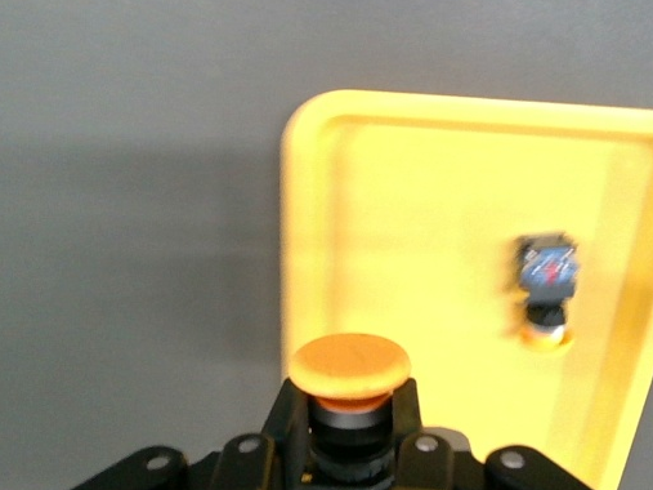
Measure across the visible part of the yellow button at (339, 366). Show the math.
Actual span ~ 3.7 cm
Edge pixels: (290, 362), (410, 373)
Span in the image = sqrt((410 - 290)**2 + (373 - 362)**2) = 121 px
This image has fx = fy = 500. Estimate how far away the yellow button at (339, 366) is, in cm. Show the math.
Distance = focal length * actual span / span in the image = 500 * 3.7 / 121 = 15.3 cm
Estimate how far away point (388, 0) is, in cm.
29.9
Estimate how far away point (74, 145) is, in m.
0.334
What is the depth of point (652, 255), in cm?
33.7
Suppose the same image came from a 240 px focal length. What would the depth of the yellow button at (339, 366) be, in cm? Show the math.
Distance = focal length * actual span / span in the image = 240 * 3.7 / 121 = 7.3 cm
